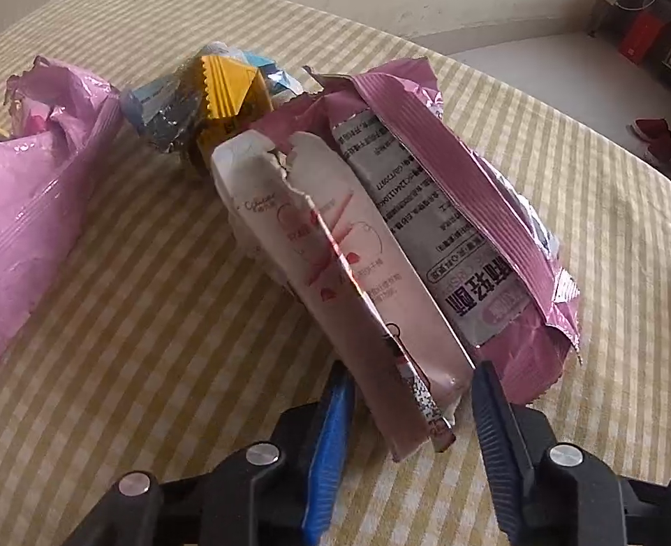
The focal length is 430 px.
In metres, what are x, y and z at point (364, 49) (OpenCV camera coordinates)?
(0.015, -0.147, 0.256)

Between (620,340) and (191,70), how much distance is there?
0.210 metres

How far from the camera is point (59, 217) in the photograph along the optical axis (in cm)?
13.7

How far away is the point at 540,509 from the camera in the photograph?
61mm

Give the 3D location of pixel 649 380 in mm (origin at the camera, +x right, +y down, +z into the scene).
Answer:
(140, 50, 153)

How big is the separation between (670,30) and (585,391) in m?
2.298

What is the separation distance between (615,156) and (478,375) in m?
0.227

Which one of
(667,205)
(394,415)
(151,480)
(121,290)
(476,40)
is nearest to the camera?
(151,480)

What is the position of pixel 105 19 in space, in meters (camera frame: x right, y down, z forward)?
(-0.185, -0.187, 0.251)

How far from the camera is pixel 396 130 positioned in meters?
0.121

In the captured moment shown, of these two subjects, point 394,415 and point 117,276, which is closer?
point 394,415

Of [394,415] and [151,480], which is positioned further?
[394,415]

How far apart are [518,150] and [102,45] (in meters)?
0.280

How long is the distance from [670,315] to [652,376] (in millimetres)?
43

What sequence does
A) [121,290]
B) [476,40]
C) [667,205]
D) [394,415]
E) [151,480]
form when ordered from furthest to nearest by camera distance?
[476,40]
[667,205]
[121,290]
[394,415]
[151,480]

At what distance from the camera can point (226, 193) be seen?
4.67 inches

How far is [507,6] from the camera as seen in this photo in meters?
1.123

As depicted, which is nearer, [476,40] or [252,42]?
[252,42]

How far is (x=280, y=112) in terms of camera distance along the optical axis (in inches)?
5.09

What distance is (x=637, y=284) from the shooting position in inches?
7.16

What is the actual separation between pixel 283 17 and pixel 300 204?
0.744 feet

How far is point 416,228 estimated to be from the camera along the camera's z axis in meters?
0.124

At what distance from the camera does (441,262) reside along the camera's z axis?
12.5cm
